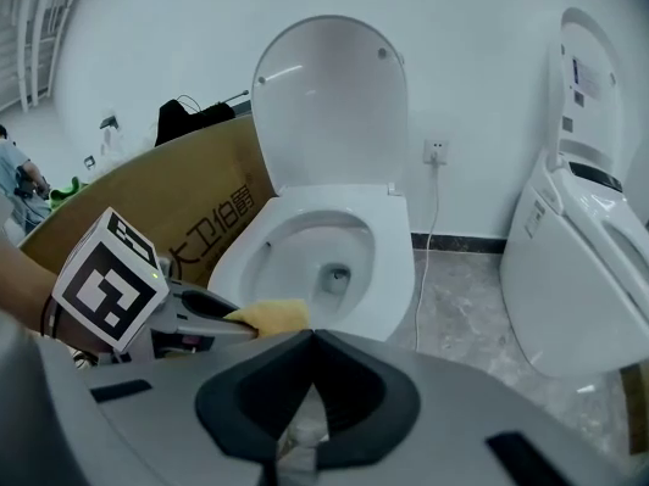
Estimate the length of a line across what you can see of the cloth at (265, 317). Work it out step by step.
Actual size ≈ 7.8 cm
Endpoints: (241, 322), (308, 311)
Size in pixels = √((308 - 241)² + (322 - 311)²) = 68 px
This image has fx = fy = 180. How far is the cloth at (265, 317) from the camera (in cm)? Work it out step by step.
Distance from the camera = focal length × actual size / size in pixels = 180 × 7.8 / 68 = 20.6 cm
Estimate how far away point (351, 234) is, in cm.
49.2
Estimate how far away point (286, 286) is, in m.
0.47
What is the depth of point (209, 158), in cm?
40.8
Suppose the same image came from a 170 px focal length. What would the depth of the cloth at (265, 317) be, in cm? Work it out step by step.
Distance from the camera = focal length × actual size / size in pixels = 170 × 7.8 / 68 = 19.5 cm
